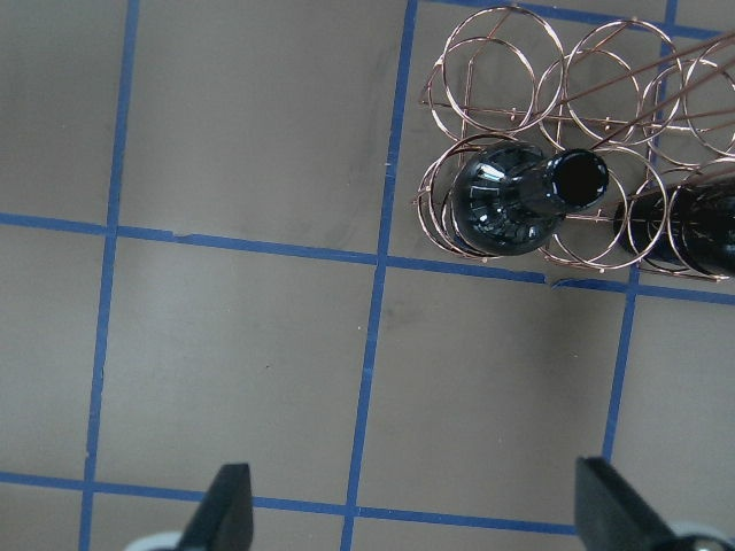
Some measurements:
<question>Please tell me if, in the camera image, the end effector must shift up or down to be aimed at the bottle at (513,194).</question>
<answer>up</answer>
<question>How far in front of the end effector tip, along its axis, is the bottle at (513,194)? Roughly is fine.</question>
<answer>14 cm</answer>
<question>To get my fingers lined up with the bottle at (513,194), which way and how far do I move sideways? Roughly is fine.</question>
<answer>right: 7 cm</answer>
